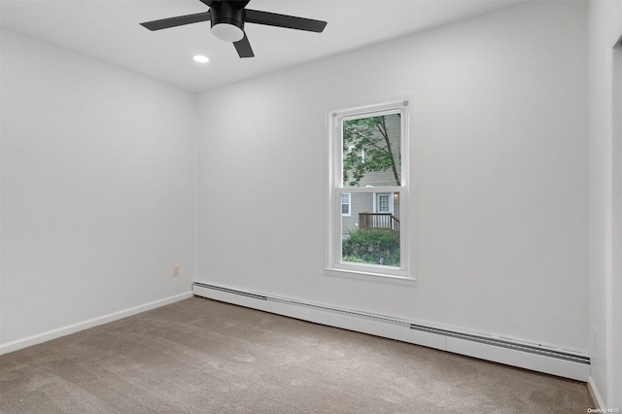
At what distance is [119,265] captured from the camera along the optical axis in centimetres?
352

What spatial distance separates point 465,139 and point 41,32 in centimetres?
351

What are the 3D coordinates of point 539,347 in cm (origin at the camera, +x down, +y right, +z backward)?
(97, 158, -235)

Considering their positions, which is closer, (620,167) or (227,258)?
(620,167)

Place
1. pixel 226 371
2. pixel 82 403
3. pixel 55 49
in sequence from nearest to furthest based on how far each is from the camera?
pixel 82 403 < pixel 226 371 < pixel 55 49

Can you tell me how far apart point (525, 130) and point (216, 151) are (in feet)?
10.5

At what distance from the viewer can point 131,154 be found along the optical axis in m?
3.62

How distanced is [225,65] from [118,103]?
1.17 metres

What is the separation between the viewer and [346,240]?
10.9ft

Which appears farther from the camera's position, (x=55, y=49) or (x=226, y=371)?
(x=55, y=49)

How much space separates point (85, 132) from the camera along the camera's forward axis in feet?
10.5

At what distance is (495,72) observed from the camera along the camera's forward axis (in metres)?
2.53

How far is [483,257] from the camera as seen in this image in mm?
2574

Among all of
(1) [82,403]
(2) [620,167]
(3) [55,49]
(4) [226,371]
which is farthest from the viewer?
(3) [55,49]

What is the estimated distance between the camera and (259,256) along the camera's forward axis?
12.4 ft

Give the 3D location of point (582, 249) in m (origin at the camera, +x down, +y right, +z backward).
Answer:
(0.28, 1.80, -2.25)

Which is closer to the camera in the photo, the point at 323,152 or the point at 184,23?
the point at 184,23

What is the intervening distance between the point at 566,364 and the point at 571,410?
0.41 meters

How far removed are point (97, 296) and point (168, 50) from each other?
2.46 meters

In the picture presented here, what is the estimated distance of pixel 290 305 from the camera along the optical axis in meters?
3.47

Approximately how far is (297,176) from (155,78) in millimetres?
1980

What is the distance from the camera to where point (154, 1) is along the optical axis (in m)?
2.36

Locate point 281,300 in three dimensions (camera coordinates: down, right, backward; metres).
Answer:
(0.98, -0.31, -3.54)
